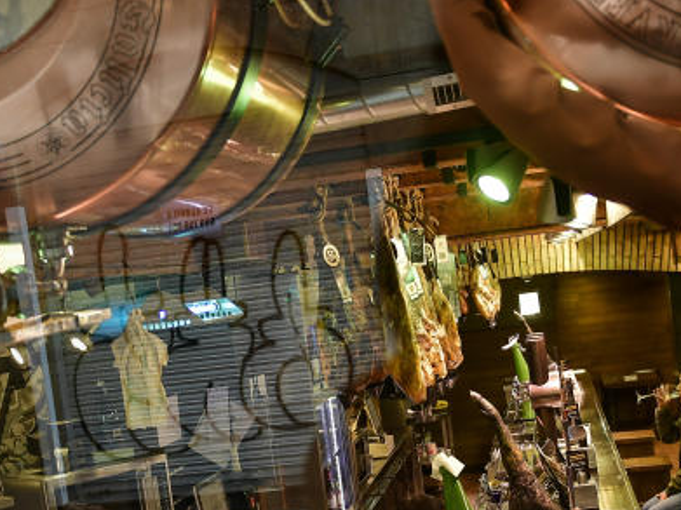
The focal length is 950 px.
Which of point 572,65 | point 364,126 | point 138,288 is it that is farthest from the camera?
point 138,288

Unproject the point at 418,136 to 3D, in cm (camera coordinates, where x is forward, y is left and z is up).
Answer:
(182, -14, 22)

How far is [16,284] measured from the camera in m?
1.80

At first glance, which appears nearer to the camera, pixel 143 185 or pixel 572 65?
pixel 572 65

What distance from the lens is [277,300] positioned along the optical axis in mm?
2884

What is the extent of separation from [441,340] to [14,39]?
296cm

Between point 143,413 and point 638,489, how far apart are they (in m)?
4.36

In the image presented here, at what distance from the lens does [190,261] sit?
7.59ft

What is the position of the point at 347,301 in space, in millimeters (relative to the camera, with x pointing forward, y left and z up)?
(3379, -23, -173)

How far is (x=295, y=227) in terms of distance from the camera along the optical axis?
2.51 m

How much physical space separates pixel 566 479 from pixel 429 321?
1029mm

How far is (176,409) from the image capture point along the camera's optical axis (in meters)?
3.19

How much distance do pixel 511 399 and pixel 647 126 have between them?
10.6 feet

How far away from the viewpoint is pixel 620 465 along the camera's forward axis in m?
4.87

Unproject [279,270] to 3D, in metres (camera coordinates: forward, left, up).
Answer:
(2.74, 0.18, -0.05)

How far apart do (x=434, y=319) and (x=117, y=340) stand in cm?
191

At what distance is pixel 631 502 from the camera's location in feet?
12.7

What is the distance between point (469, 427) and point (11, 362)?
8437 millimetres

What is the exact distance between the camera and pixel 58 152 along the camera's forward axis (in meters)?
1.47

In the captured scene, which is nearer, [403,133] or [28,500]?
[403,133]

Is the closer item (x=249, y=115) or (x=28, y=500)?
(x=249, y=115)

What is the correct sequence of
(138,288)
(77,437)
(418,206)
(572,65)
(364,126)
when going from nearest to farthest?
(572,65) → (364,126) → (138,288) → (77,437) → (418,206)

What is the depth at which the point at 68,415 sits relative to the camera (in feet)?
10.7
